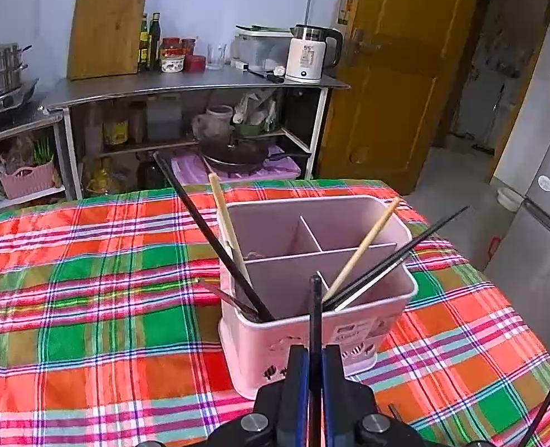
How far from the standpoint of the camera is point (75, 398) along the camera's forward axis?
243 mm

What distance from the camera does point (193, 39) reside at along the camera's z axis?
140.1 centimetres

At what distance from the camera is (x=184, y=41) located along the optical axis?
1.373 metres

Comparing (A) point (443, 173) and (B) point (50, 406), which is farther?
(A) point (443, 173)

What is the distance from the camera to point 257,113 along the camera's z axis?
5.347 feet

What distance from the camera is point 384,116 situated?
5.581ft

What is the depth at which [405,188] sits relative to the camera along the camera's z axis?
215.6 cm

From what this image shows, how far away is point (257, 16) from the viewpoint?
4.793 feet

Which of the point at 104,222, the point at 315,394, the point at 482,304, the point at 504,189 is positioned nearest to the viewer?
the point at 315,394

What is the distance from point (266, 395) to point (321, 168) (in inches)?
66.63

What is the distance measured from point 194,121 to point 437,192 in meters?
1.773

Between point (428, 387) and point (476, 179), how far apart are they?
2984 mm

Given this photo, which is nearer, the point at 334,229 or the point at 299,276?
the point at 299,276

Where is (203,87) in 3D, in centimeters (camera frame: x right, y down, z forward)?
(-26.0, -48.3, 113.4)

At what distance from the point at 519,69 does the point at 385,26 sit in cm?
273.2

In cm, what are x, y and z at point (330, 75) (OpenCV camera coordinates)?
(23.2, -68.1, 144.9)

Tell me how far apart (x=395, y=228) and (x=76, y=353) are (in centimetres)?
32.6

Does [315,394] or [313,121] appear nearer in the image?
[315,394]

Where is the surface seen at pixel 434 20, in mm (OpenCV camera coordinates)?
(789, -1107, 1439)

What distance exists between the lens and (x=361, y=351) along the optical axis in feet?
0.962

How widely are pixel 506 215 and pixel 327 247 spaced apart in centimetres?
261.0

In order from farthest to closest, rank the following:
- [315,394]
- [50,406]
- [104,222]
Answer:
[104,222]
[50,406]
[315,394]

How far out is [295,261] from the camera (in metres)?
0.254
